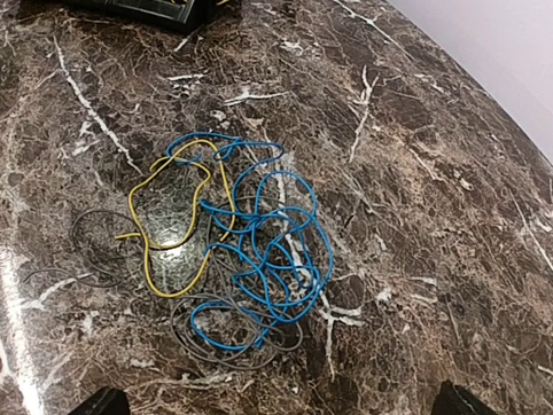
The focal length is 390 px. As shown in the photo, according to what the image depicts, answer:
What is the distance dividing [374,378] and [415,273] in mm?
95

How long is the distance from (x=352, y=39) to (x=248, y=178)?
0.945 feet

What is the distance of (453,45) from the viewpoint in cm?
54.1

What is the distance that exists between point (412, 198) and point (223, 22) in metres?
0.328

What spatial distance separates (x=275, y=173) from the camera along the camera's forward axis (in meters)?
0.338

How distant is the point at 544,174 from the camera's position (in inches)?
15.89

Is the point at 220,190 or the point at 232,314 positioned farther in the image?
the point at 220,190

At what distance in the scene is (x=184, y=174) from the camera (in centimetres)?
32.4

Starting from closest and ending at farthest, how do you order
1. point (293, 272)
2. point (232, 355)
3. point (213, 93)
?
point (232, 355) < point (293, 272) < point (213, 93)

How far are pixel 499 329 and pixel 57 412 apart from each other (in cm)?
33.9

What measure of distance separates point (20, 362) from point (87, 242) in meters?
0.104

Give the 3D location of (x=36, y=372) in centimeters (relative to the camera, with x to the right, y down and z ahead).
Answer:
(-16.2, 11.0, 21.5)

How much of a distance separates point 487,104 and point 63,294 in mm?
523

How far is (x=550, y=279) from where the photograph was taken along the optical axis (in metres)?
0.319

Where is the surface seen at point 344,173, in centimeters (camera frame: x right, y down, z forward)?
(6.1, -3.1, 35.0)

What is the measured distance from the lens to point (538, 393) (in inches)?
9.91

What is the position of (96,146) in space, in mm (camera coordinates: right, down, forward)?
(-162, -56, 328)

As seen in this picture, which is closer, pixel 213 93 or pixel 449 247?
pixel 449 247

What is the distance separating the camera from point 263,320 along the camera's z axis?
264 millimetres

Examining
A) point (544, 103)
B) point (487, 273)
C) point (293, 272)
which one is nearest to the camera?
point (293, 272)

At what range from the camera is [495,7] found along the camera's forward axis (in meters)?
0.449

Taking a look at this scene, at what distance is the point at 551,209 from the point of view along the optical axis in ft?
1.224

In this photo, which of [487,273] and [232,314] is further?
[487,273]
